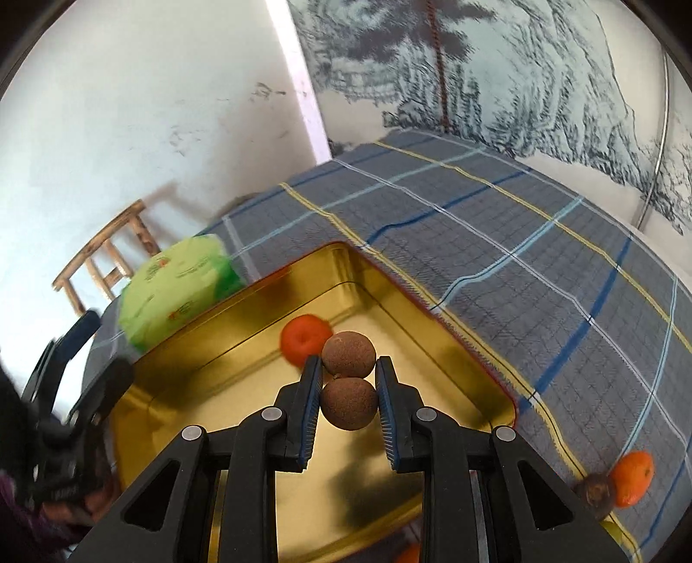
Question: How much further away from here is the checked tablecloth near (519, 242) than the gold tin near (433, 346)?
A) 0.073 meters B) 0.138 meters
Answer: A) 0.073 meters

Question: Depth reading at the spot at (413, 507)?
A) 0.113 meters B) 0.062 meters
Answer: A) 0.113 meters

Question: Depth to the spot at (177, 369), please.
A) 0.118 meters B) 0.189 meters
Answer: B) 0.189 meters

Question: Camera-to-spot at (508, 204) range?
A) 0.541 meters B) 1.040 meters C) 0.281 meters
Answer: C) 0.281 meters

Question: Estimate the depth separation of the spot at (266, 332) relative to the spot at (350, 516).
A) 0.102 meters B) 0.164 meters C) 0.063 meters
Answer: A) 0.102 meters

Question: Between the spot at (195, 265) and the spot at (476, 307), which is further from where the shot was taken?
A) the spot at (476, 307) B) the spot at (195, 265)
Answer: B) the spot at (195, 265)

